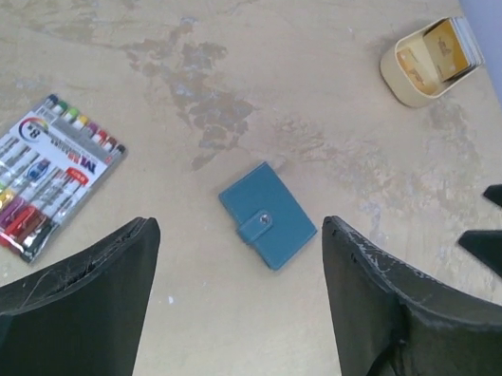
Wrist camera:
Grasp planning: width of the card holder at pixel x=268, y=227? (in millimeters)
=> 102 millimetres
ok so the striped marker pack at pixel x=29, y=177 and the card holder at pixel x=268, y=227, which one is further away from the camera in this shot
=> the card holder
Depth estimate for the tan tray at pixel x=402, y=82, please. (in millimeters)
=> 599 millimetres
